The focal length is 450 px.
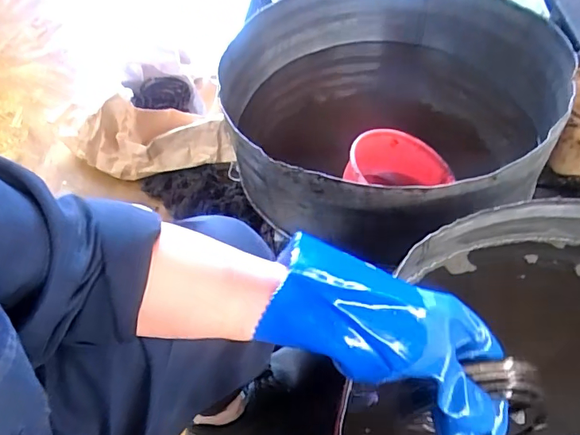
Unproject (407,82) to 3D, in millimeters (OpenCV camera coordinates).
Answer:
(284, -324, 1071)

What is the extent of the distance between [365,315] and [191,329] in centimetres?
14.2

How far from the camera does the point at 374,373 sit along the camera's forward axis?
35.8cm

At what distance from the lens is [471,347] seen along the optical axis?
0.36 meters

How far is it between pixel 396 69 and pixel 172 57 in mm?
624

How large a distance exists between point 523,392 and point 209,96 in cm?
105.8

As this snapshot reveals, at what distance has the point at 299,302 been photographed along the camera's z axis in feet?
1.09

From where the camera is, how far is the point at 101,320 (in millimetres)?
354

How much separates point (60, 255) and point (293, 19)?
757 mm

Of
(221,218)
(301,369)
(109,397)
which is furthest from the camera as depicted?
(301,369)

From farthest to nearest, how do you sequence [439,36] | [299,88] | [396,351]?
[299,88] → [439,36] → [396,351]

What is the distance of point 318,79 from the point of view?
107.5cm

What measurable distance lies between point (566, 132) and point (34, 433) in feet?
3.08

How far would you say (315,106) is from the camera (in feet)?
3.74

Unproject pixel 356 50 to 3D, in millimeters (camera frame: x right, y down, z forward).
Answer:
(152, -385, 1021)

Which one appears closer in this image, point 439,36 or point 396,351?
point 396,351

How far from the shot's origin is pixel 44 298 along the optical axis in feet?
0.99

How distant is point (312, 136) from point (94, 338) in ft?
2.97

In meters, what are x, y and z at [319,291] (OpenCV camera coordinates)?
(0.021, 0.052, 0.324)

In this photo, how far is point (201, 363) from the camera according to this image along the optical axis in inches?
17.21

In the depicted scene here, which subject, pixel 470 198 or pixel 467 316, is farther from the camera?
pixel 470 198

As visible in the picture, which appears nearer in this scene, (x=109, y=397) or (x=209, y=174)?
(x=109, y=397)

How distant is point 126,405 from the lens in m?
0.40
